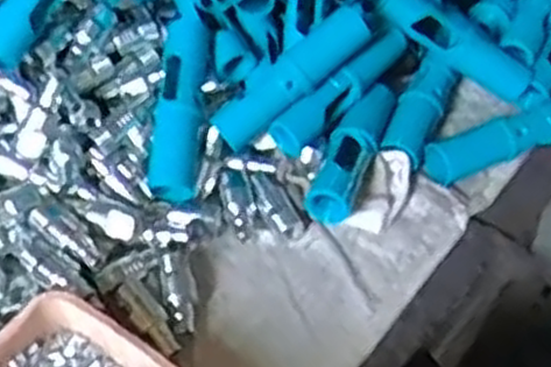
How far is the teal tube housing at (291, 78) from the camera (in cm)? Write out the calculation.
Opposite edges: (220, 138), (363, 14)
Physical span ~ 12.7 cm
Span in the image = sqrt((363 - 220)**2 + (138 - 14)**2) = 189 px
Focal length ~ 850 px
Distance from the camera = focal length * physical span / span in the image = 850 * 12.7 / 189 = 57.1 cm
